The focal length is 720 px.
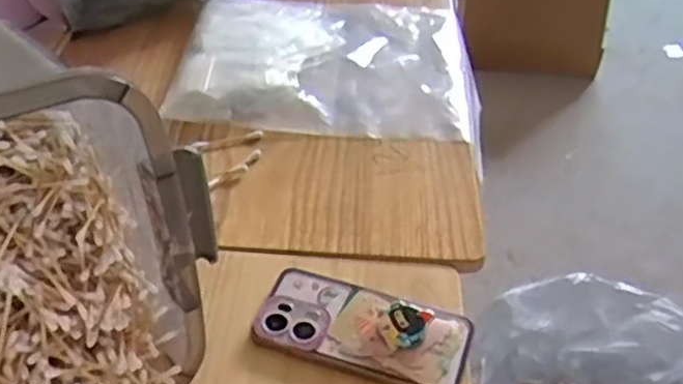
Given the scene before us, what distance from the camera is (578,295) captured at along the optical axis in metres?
1.001

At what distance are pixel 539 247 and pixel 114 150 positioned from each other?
3.902 ft

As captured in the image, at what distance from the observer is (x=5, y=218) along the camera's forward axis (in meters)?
0.454

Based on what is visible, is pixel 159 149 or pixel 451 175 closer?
pixel 159 149

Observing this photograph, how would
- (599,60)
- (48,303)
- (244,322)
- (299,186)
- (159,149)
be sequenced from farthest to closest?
(599,60)
(299,186)
(244,322)
(48,303)
(159,149)

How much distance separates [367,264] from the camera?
0.625 m

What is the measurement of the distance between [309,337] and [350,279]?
0.259 feet

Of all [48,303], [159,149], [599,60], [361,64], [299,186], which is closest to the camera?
[159,149]

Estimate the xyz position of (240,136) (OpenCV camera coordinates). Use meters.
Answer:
(-0.105, -0.059, 0.759)

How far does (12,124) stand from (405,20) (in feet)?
1.916

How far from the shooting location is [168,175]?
1.399ft

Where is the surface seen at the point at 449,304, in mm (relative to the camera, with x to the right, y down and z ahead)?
(89, 93, 595)

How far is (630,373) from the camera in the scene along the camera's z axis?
3.125 feet

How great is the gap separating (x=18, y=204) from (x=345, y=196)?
31.1 centimetres

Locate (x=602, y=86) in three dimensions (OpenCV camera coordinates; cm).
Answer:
(72.6, -29.4, 200.0)

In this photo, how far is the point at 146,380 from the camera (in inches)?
19.47

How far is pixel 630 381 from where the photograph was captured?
952mm

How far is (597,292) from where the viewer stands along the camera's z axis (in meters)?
0.999

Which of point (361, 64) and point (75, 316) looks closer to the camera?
point (75, 316)

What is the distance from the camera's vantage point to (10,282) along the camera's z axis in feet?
1.427

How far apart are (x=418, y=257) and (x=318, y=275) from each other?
93mm

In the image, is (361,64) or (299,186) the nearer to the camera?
(299,186)

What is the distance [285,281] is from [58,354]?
0.635 feet
